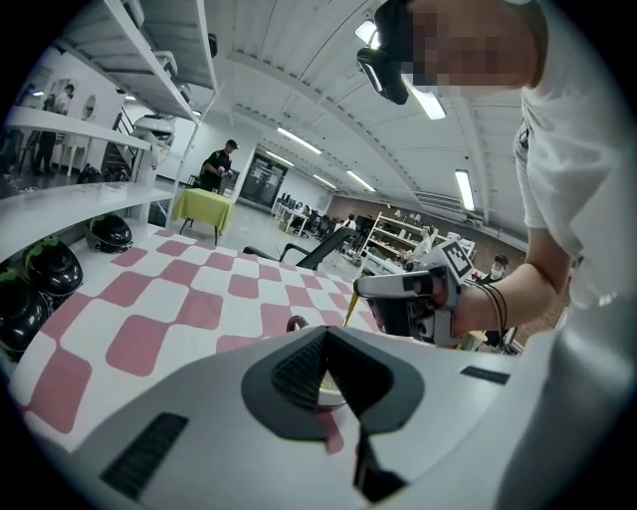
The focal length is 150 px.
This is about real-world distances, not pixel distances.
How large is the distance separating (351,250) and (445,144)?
3826 mm

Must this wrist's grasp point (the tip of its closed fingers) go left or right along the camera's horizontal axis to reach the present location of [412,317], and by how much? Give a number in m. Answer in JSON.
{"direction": "right", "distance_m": 0.136}

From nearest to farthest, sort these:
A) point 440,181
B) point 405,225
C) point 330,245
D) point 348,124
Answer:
point 330,245 < point 348,124 < point 440,181 < point 405,225

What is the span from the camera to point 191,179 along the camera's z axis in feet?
11.768

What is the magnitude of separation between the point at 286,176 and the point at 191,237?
12.717ft

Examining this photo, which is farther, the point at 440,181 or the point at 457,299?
the point at 440,181

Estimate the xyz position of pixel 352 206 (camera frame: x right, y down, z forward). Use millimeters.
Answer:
(1066, -1670, 4996)

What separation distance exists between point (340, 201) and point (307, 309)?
531.3 centimetres

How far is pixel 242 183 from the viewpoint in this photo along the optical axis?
15.379ft

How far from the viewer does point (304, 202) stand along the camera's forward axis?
504.8 centimetres

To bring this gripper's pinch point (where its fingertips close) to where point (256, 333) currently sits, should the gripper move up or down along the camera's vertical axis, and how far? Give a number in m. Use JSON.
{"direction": "down", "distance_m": 0.072}

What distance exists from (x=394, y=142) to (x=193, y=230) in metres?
3.926

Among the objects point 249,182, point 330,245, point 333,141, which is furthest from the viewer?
point 249,182

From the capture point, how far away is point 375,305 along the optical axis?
21.2 cm

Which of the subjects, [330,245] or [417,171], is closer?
[330,245]

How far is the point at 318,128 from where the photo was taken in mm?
2951

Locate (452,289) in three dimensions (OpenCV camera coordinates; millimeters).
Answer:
(178, 47, 165)

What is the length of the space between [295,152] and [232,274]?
5664mm

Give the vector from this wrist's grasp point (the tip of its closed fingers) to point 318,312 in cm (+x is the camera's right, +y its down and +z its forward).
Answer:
(-1.5, 8.3, 23.5)

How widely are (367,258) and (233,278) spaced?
7.444 feet

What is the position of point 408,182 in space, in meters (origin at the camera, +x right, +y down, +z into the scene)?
(2.238, -1.870, 3.360)

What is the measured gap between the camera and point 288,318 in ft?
0.926

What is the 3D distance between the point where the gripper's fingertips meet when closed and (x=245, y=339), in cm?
16.7

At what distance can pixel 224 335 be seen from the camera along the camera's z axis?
18.1cm

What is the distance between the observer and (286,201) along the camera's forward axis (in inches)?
192.01

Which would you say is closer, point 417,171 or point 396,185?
point 417,171

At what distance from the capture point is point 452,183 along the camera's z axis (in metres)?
2.446
